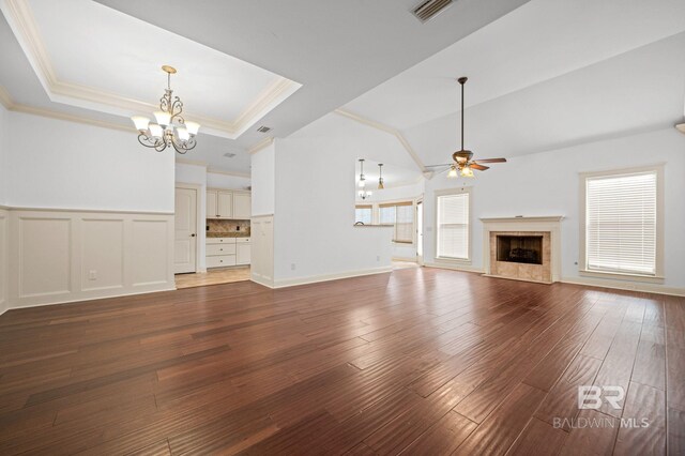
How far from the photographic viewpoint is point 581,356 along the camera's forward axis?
2.17 m

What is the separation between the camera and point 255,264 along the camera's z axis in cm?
545

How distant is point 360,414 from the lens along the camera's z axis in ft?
4.82

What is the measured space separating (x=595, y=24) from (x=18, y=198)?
7.35 m

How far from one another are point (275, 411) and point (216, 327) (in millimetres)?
1656

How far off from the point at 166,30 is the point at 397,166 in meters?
6.25

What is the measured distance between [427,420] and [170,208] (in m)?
4.96

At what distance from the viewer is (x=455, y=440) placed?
4.22 feet

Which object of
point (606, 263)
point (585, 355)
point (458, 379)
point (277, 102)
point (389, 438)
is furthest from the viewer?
point (606, 263)

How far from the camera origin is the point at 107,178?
4113mm

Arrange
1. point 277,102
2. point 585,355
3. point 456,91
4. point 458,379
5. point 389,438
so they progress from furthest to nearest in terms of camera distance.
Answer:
point 456,91
point 277,102
point 585,355
point 458,379
point 389,438

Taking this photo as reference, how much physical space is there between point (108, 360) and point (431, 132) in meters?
6.36

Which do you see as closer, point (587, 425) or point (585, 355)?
point (587, 425)

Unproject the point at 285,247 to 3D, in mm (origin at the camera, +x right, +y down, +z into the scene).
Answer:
(-1086, 375, 4941)

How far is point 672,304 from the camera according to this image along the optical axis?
3779 mm

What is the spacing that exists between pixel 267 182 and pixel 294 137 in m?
1.03

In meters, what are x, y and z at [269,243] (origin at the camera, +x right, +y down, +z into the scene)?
(-1.40, 0.30, 4.98)

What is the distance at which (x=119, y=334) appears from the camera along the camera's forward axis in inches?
104

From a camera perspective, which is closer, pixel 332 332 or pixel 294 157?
pixel 332 332

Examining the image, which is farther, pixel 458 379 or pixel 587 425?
pixel 458 379

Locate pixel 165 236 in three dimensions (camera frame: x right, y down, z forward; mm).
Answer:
(-3093, 140, 4551)

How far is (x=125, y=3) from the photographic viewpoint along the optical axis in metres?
1.90

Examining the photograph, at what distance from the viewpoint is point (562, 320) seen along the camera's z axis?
3.07 meters
